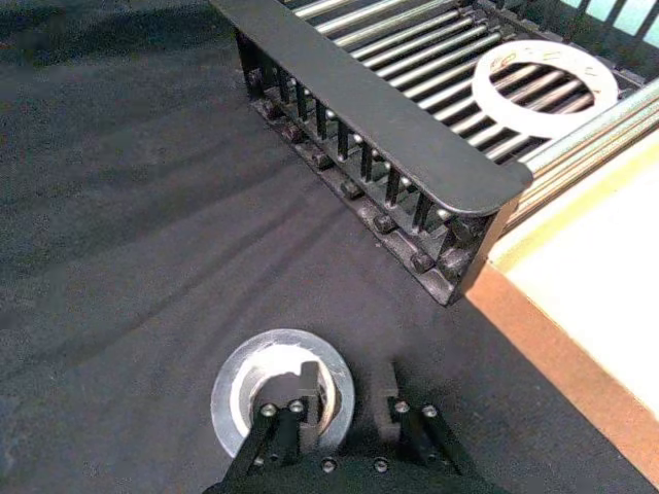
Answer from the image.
depth at the silver tape at pixel (232, 395) ... 0.18 m
farther from viewpoint the surface at (152, 384) vs the surface at (274, 140) ... the surface at (274, 140)
the surface at (293, 36) depth estimate ... 0.20 m
viewer distance to the surface at (220, 40) ... 0.37 m
